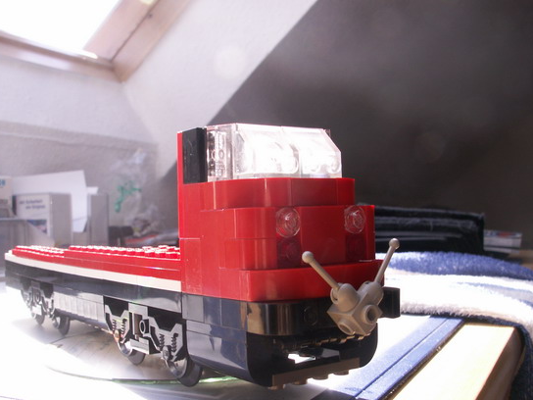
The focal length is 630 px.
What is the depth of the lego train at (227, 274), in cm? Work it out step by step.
Edge pixels: (6, 252), (396, 250)
Actual size ≈ 16.9 cm
Size in the image = √((396 - 6)² + (252 - 250)²) = 390 px
Distance from the camera = focal length × actual size / size in the image = 630 × 16.9 / 390 = 27.3 cm
